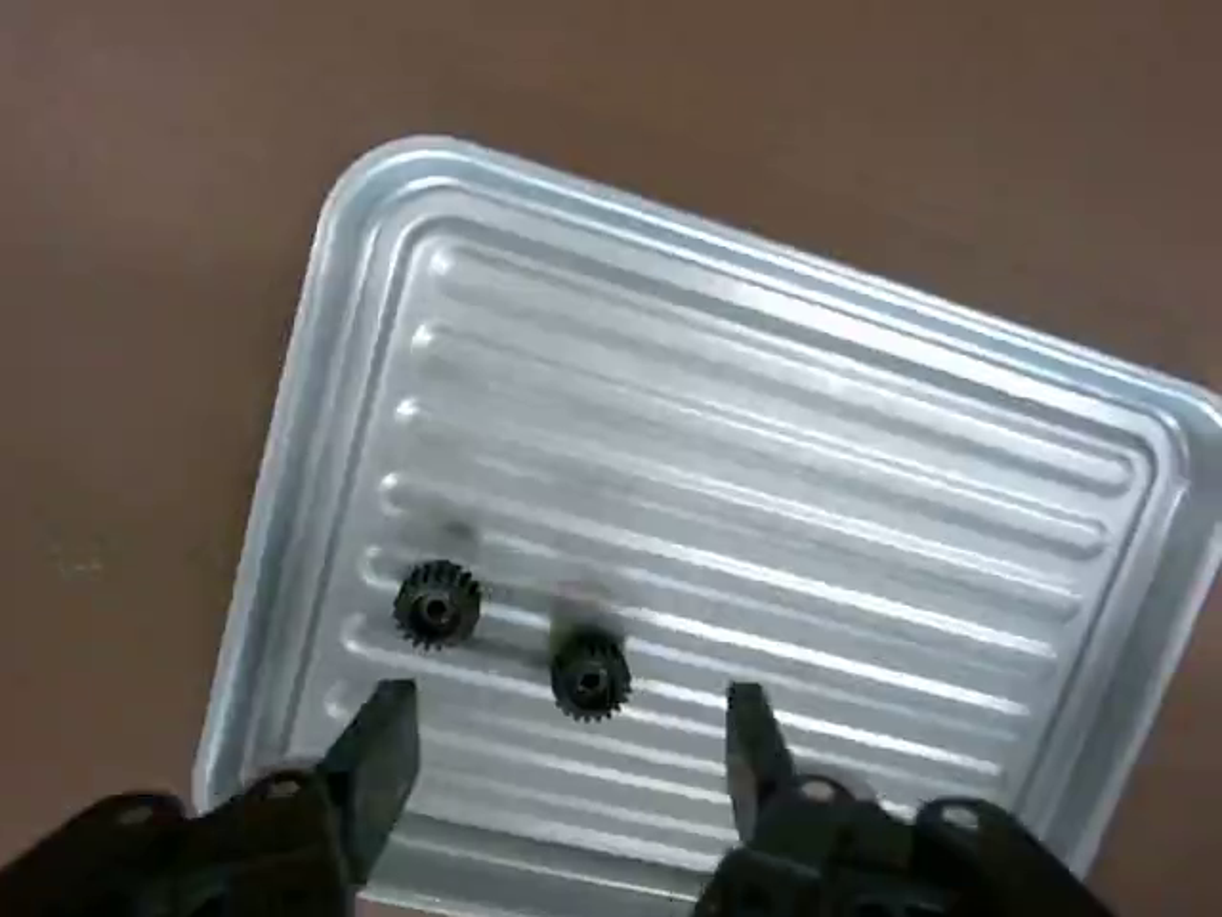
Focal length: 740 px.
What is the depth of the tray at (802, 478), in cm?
20.5
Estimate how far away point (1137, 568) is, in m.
0.214
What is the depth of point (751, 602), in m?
0.207
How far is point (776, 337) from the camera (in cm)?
19.4
